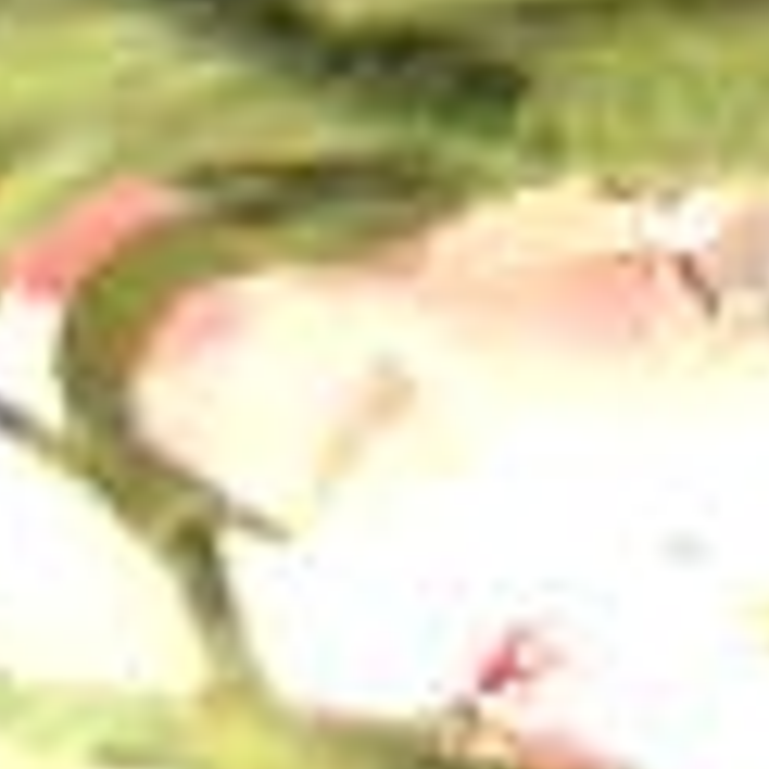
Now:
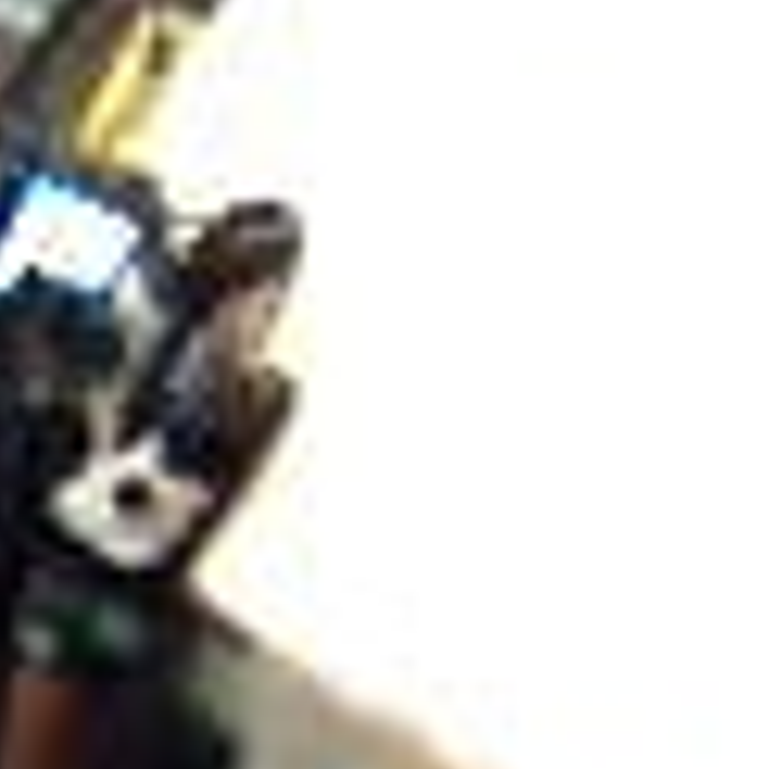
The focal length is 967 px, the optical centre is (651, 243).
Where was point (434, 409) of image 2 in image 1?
out of view
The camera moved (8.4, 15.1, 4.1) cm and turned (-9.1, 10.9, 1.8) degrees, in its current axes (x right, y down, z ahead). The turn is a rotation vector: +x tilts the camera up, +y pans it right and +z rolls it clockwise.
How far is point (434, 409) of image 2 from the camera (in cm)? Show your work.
Match in image 1: out of view, so can't triangulate
Depth ≈ 25.7 cm
